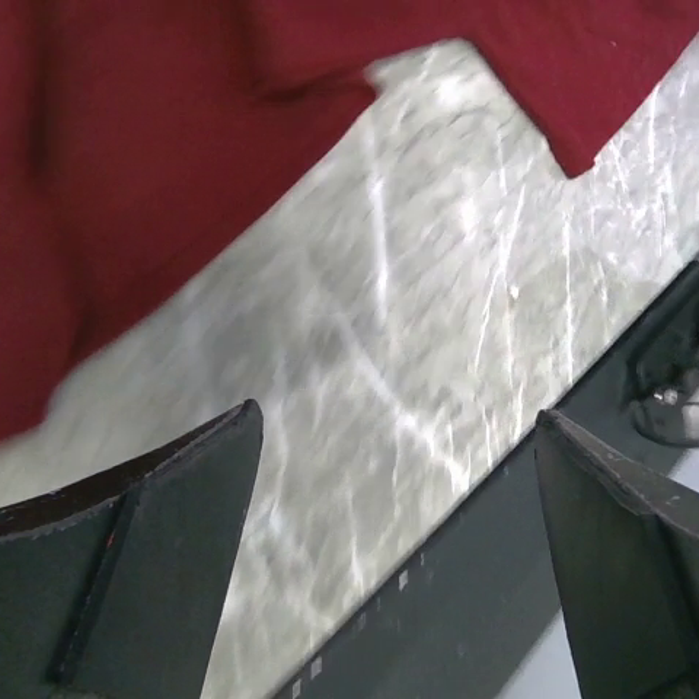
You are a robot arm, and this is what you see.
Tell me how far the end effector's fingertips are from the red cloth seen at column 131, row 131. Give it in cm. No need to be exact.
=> 12 cm
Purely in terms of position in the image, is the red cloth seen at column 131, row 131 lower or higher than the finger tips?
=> higher
